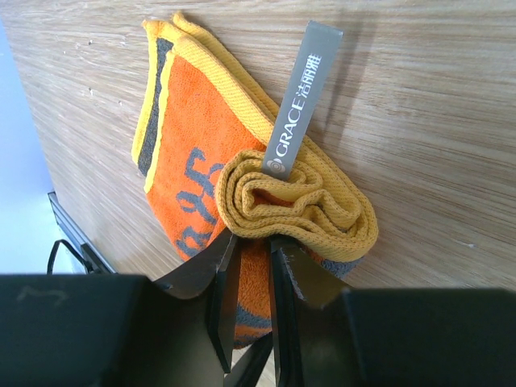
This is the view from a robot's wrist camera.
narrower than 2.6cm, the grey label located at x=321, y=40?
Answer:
Yes.
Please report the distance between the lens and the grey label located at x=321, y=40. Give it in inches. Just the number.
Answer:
4.0
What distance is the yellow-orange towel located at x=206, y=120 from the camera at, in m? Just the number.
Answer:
0.160
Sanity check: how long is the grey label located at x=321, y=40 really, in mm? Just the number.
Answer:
55
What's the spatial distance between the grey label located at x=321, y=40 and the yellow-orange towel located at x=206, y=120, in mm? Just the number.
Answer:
76
